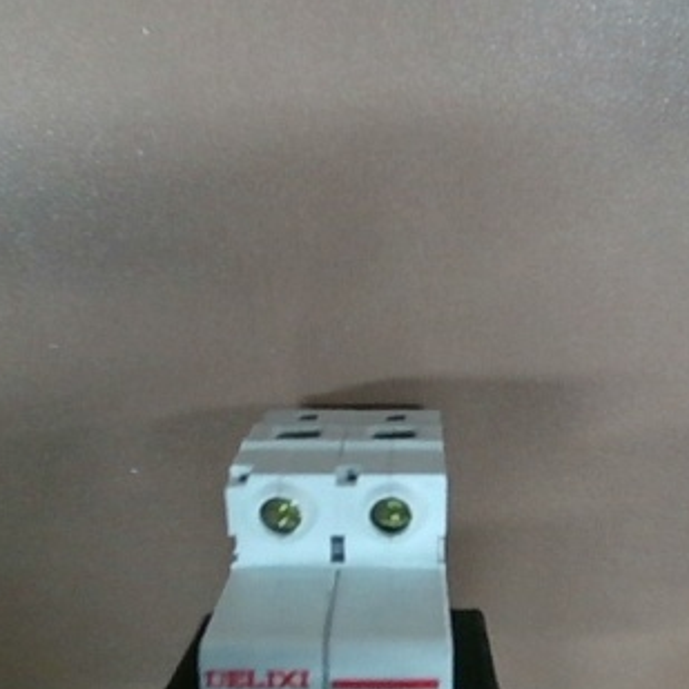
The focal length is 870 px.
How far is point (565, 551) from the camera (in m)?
0.197
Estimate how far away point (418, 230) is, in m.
0.179
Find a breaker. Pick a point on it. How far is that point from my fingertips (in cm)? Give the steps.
Where the fingertips would meet: pixel (340, 656), depth ≈ 16.4 cm
Breaker: pixel (326, 649), depth ≈ 12.8 cm
Forward = object depth − fingertip depth = 12.8 − 16.4 = -3.6 cm
Right of the fingertips ≈ 0.0 cm
Down from the fingertips ≈ -1.4 cm
Straight-line distance = √(forward² + right² + down²) = √((-3.6)² + 0.0² + (-1.4)²) = 3.9 cm
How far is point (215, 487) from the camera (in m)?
0.198
